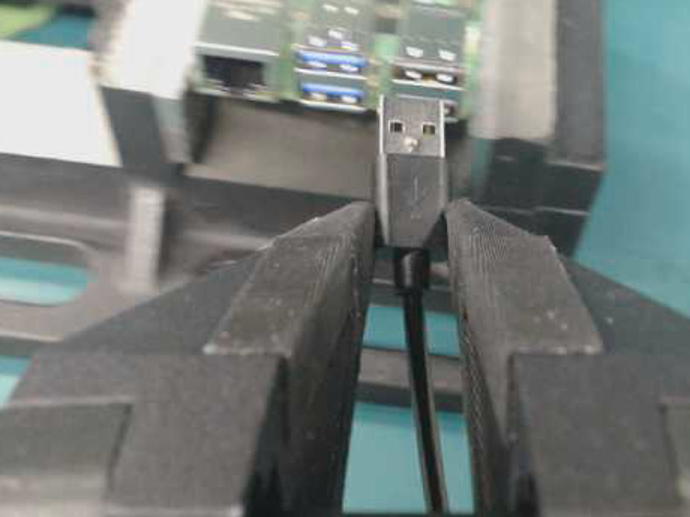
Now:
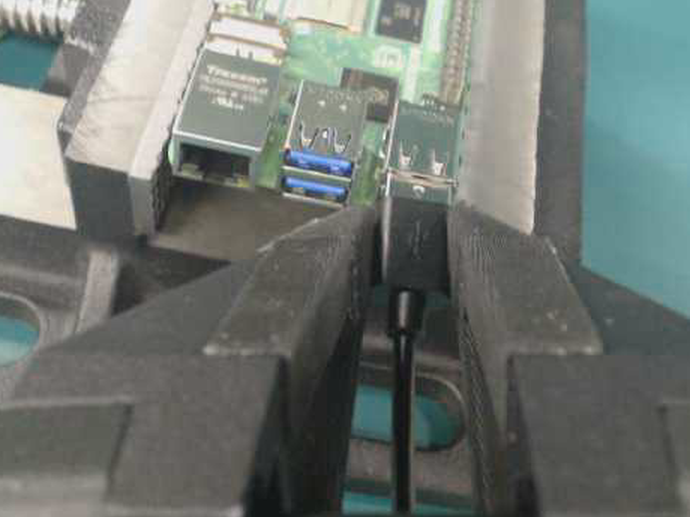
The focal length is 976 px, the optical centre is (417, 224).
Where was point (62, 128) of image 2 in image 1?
[94, 64]
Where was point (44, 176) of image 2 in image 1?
[88, 119]
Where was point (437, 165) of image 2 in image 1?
[449, 55]
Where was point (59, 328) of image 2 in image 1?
[112, 270]
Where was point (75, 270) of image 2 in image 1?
[121, 210]
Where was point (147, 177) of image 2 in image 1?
[175, 97]
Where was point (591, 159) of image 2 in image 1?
[625, 87]
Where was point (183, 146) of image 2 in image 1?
[205, 59]
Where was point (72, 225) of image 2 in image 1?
[116, 163]
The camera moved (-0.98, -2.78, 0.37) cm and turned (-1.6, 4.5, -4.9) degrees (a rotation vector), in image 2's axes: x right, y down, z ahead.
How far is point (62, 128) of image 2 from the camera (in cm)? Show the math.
In image 1: (94, 64)
Lens distortion: small
Corrected for the turn = (94, 64) rotated by (1.6, -4.5, 4.9) degrees = (21, -1)
Disparity in y = -1 - 128 = -129 px
Pixels from centre = -1 - 224 = -225 px
Depth = (focal length * move down - pixels from centre * move ahead) / disparity = (976 * (-2.78) - (-225) * 0.37) / (-129) = (-2713.28 - (-83.25)) / (-129) = -2630.03 / (-129) = 20.4 cm
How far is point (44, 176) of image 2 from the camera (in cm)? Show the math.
In image 1: (88, 119)
Lens distortion: small
Corrected for the turn = (88, 119) rotated by (1.6, -4.5, 4.9) degrees = (11, 56)
Disparity in y = 56 - 176 = -120 px
Pixels from centre = 56 - 224 = -168 px
Depth = (focal length * move down - pixels from centre * move ahead) / disparity = (976 * (-2.78) - (-168) * 0.37) / (-120) = (-2713.28 - (-62.16)) / (-120) = -2651.12 / (-120) = 22.1 cm
